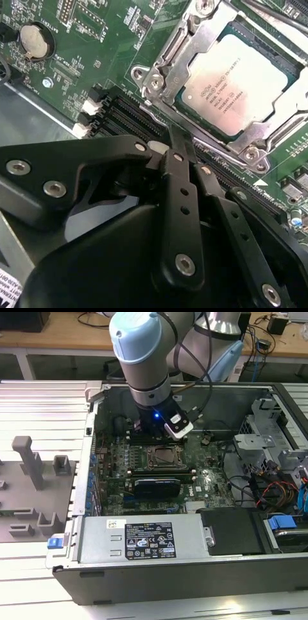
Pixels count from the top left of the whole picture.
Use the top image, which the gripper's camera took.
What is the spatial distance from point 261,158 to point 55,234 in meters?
0.123

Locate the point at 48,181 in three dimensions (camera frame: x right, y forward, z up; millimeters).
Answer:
(-30, 72, -8)

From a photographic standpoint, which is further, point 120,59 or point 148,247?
point 120,59

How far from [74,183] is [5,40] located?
138mm

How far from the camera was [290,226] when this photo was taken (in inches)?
6.67

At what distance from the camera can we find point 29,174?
0.233 ft

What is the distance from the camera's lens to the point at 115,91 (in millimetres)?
158

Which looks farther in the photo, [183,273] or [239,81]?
[239,81]

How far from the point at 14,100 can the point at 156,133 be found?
0.103 m

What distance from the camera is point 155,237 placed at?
74 millimetres

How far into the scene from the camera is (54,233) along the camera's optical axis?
0.069 m

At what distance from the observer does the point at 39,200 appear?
6.5 centimetres

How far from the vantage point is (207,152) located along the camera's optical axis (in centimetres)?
16.5

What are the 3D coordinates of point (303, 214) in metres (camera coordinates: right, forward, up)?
(0.099, 0.165, -0.040)

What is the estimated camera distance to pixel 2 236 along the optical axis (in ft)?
0.223

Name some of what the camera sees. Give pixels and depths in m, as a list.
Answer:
- cpu [235, 83]: 0.129 m

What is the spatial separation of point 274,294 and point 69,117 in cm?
17.0

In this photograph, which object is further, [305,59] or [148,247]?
[305,59]
